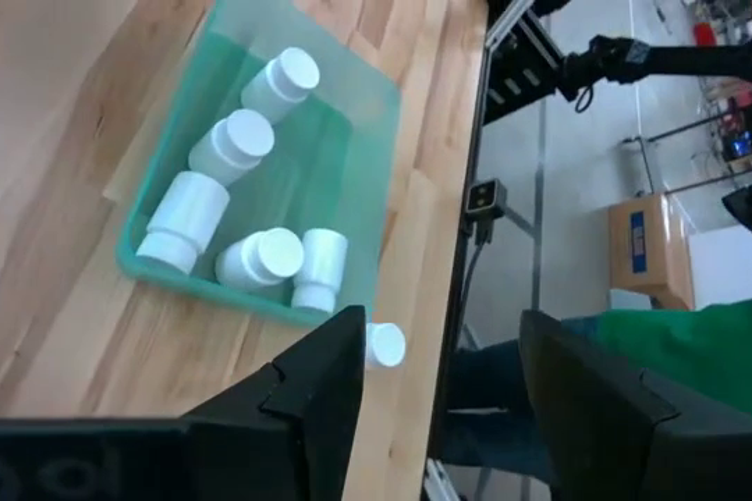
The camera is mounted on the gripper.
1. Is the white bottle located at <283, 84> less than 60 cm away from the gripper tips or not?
yes
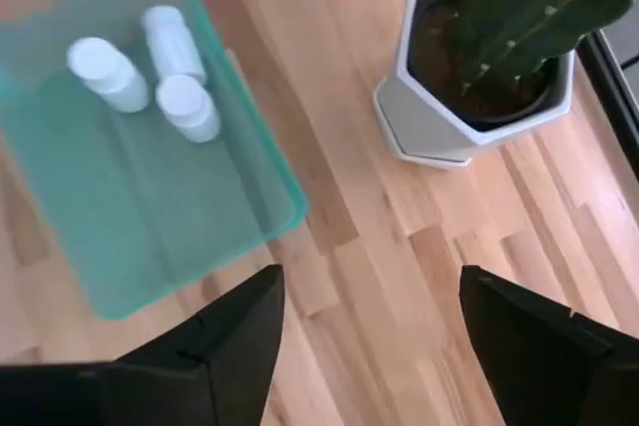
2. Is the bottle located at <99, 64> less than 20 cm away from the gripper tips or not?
no
